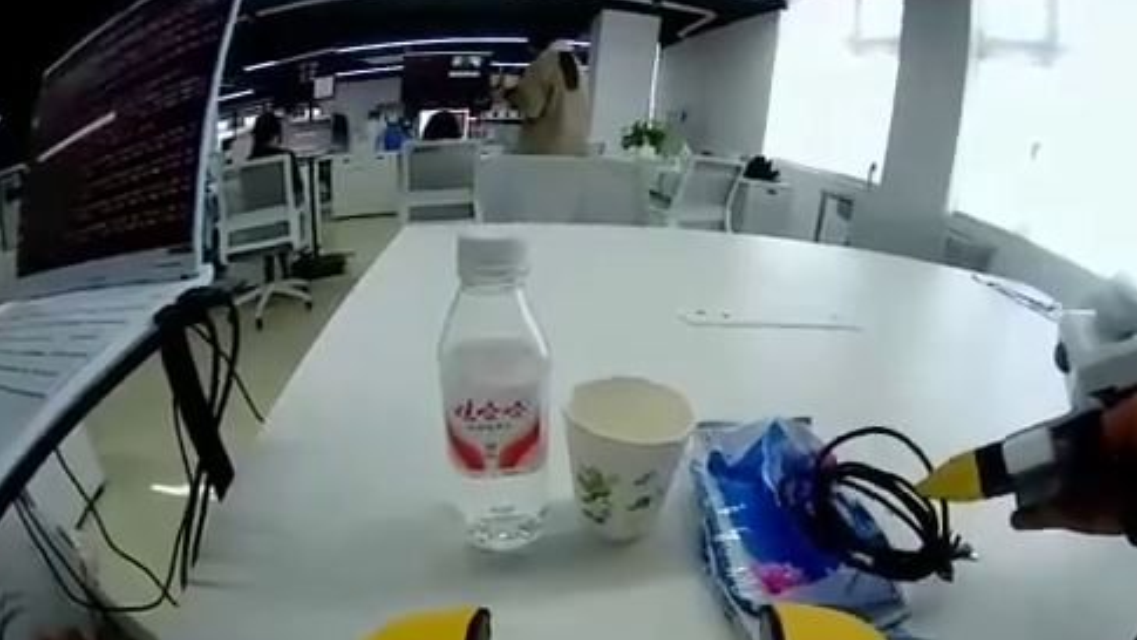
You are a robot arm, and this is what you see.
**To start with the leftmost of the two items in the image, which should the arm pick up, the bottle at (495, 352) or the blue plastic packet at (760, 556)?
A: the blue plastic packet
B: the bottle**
B

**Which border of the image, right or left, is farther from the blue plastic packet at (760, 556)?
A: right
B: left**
B

